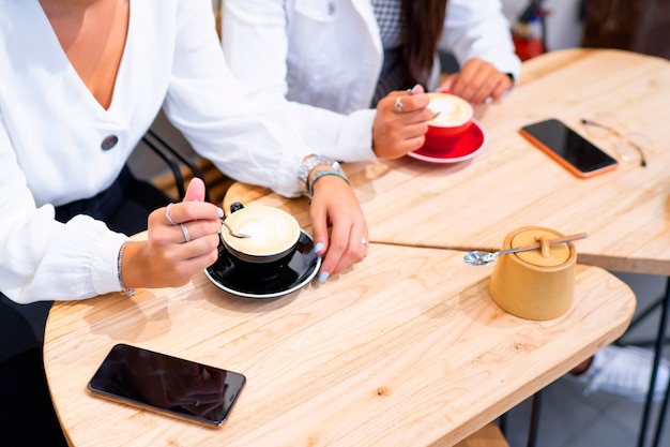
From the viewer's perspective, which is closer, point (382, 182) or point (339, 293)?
point (339, 293)

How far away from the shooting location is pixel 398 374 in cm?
104

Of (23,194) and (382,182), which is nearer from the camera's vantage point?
(23,194)

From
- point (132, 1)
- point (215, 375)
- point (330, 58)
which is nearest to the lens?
point (215, 375)

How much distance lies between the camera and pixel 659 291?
7.95 ft

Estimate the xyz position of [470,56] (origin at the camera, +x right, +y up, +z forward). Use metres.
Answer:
(0.38, 0.47, 1.93)

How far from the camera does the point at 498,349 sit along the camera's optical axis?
3.56ft

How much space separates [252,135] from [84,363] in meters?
0.61

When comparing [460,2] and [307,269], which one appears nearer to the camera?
[307,269]

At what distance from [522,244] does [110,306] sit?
0.69m

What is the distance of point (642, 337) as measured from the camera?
2.29 metres

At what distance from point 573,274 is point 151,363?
0.68 m

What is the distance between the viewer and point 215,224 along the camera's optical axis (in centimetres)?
107

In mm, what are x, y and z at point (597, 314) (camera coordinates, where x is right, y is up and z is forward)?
(440, -152, 1142)

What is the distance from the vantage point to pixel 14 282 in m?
1.14

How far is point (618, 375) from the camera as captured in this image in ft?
6.88

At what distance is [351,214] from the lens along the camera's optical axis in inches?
50.5

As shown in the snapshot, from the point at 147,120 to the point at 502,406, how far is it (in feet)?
3.03

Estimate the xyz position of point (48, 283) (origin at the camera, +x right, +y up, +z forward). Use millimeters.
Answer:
(-464, -97, 1106)

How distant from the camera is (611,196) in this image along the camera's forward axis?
4.59ft

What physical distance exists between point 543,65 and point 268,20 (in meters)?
0.77

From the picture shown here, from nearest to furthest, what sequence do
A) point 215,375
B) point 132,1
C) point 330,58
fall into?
point 215,375, point 132,1, point 330,58

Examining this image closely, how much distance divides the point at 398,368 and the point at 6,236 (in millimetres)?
673
